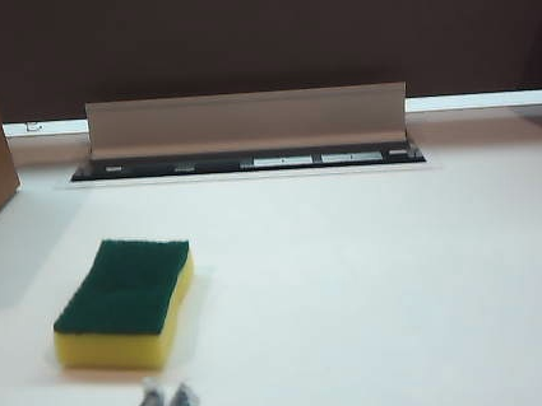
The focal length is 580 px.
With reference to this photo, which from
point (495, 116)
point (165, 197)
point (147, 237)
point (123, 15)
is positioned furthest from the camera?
point (495, 116)

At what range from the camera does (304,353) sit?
375mm

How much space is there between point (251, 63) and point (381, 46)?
15.3cm

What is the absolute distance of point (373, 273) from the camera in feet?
1.47

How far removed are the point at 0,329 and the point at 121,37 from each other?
1.257 ft

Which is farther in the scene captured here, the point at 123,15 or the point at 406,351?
the point at 123,15

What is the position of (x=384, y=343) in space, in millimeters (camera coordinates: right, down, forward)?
(71, 89, 381)

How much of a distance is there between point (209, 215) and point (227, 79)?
226mm

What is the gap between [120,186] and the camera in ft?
1.95

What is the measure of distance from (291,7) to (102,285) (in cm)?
40.1

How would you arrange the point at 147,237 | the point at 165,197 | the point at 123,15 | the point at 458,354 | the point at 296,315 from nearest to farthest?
the point at 458,354, the point at 296,315, the point at 147,237, the point at 165,197, the point at 123,15

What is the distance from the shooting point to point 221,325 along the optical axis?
0.40m

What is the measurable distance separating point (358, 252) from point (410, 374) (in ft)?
0.43

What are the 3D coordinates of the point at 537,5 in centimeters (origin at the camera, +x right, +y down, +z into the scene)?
(29.8, -22.2, 66.8)

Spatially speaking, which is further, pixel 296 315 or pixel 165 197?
pixel 165 197

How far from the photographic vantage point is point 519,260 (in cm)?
45.5

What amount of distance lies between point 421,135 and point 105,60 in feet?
1.25

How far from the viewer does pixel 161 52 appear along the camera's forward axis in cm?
67.2

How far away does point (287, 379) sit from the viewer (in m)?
0.36

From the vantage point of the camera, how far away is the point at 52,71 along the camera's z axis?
2.228 feet

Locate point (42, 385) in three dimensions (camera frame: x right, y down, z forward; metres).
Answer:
(-0.141, 0.113, 0.357)

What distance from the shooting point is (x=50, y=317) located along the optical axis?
0.41 meters

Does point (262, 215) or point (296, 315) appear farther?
point (262, 215)
